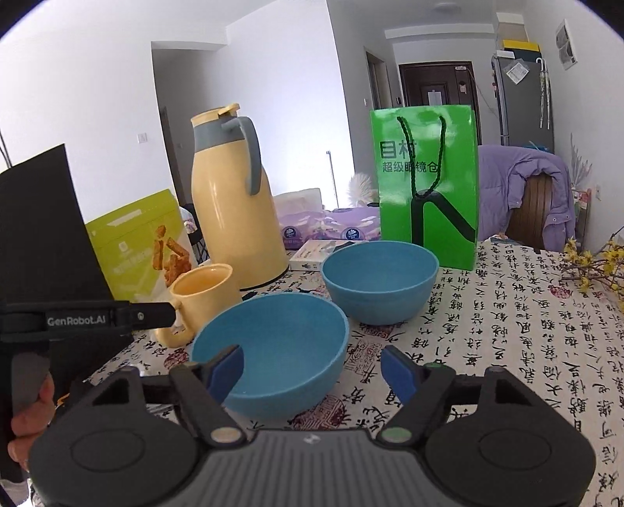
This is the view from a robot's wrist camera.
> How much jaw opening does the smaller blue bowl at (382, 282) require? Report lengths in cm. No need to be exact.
Approx. 12cm
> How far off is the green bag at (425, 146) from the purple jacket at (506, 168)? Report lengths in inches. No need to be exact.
Approx. 29in
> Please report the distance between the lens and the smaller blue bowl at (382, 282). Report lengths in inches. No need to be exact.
Approx. 16in
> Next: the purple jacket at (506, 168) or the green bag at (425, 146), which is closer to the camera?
The green bag
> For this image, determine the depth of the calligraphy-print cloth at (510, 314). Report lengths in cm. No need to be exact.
Approx. 32cm
